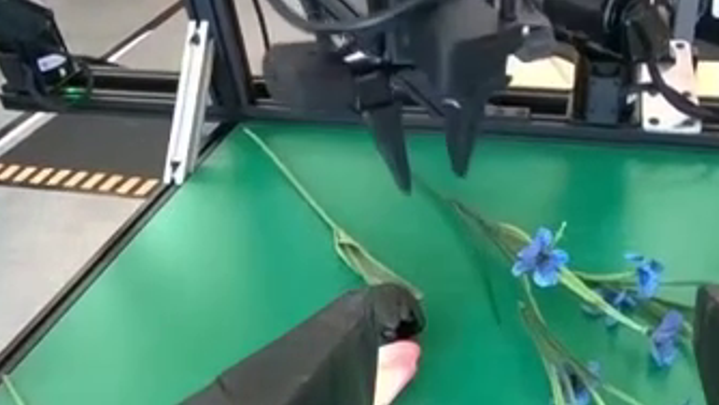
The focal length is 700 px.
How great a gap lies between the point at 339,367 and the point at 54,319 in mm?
489

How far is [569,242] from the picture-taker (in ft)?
1.662

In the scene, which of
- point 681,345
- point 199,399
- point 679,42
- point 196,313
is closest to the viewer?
point 199,399

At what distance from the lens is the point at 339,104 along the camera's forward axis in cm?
42.5

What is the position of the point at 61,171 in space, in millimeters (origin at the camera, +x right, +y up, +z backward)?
(-918, 97, -2321)

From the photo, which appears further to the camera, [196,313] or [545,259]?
[196,313]

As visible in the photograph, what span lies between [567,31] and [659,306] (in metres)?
0.245

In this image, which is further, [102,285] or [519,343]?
[102,285]

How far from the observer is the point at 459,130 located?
468 mm

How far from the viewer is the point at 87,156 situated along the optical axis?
2.373m

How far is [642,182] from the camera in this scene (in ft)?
1.809

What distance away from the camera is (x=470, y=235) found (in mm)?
532

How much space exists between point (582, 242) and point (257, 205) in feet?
0.898

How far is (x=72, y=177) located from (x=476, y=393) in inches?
82.52

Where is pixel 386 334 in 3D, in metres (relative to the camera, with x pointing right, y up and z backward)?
(0.018, -0.081, -0.429)

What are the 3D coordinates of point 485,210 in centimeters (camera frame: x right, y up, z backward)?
(10.3, -0.6, -55.4)

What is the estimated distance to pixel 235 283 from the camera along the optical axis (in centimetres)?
52.8

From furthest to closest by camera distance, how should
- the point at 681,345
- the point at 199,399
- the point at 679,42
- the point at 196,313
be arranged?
the point at 679,42
the point at 196,313
the point at 681,345
the point at 199,399

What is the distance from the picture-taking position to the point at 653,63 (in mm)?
557

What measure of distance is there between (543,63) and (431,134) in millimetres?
177

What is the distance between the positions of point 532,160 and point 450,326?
0.209 meters

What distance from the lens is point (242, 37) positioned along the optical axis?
0.703m

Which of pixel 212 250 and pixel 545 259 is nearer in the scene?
pixel 545 259
